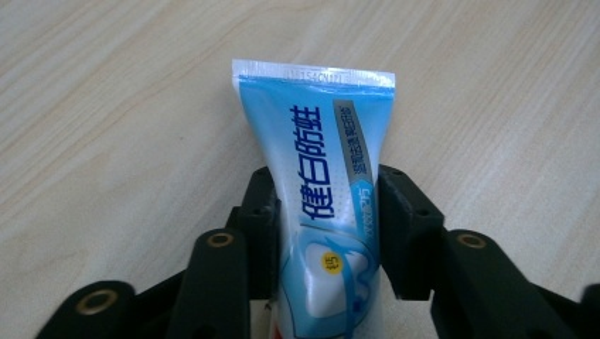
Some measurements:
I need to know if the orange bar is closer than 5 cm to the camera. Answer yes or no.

I can't spot any orange bar.

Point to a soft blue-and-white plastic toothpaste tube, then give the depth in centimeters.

(321,205), 8 cm

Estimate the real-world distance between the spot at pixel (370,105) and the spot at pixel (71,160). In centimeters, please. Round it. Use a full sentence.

The segment joining the spot at pixel (370,105) and the spot at pixel (71,160) has a length of 11 cm.

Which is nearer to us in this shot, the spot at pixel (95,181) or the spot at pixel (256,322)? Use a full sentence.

Weighing the spot at pixel (95,181) against the spot at pixel (256,322) for camera distance, the nearer is the spot at pixel (256,322).

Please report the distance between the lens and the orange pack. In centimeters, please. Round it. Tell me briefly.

The camera can't see the orange pack from here.

